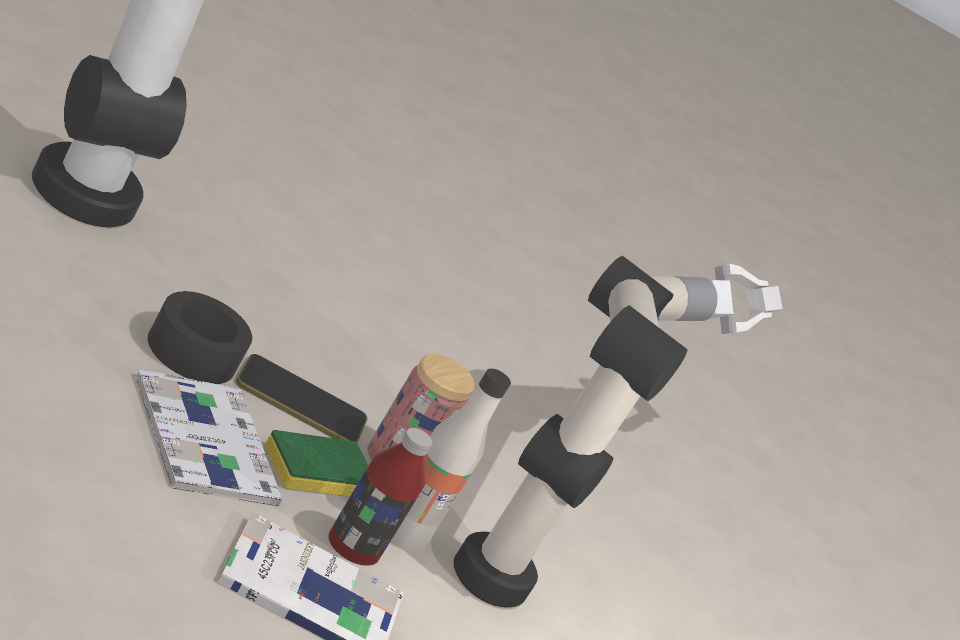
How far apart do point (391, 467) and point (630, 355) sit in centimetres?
27.9

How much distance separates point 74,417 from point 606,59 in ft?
6.257

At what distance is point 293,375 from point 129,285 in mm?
222

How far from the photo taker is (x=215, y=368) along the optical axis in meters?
2.541

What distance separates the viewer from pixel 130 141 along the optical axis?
105.26 inches

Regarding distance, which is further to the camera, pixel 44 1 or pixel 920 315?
pixel 920 315

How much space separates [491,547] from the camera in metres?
2.466

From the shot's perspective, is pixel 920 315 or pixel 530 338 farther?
pixel 920 315

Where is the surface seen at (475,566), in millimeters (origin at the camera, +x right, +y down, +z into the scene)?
(-5, 271, 2457)

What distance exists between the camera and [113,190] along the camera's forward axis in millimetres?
2725

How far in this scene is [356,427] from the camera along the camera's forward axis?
261.5 cm

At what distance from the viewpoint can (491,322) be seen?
3014 mm

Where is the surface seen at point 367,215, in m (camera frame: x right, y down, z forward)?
(-0.156, -0.145, 3.092)

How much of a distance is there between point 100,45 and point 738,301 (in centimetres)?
106.0

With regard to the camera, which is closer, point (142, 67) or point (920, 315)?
point (142, 67)

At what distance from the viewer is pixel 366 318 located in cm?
285.5

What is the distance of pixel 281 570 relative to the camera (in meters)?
2.312
